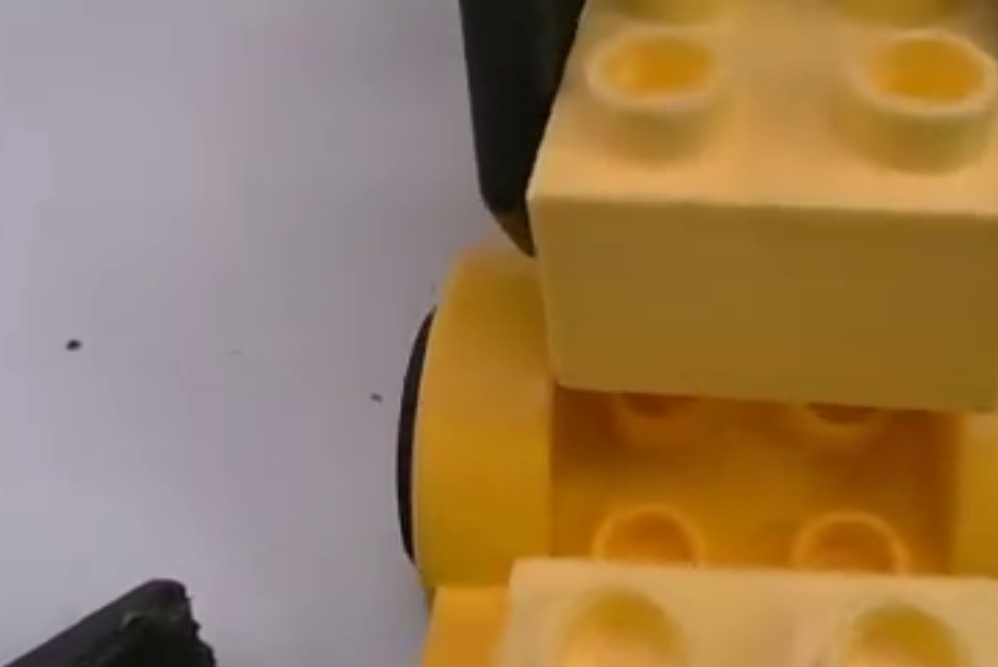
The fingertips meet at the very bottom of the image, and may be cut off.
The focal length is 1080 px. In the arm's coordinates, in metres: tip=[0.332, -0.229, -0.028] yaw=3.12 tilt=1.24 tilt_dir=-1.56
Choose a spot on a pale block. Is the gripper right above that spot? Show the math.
Pale block: pixel (792, 314)
Where the gripper would land: (651, 646)
Offset right in the picture ~ 0.013 m
Offset up in the picture ~ 0.007 m
Picture right, in the arm's axes = (cos(yaw), sin(yaw)) = (cos(3.12), sin(3.12)) = (-1.000, 0.022)
Picture up, in the arm's axes = (-sin(yaw), cos(yaw)) = (-0.022, -1.000)
Move = offset right * picture right + offset up * picture up = 0.013 * (-1.000, 0.022) + 0.007 * (-0.022, -1.000) = (-0.013, -0.007) m
New position = tip + move = (0.332, -0.229) + (-0.013, -0.007) = (0.319, -0.236) m
Distance to move = sqrt((-0.013)**2 + (-0.007)**2) = 0.015 m
Lined up (within 0.02 m)? 0.015 < 0.02, so yes
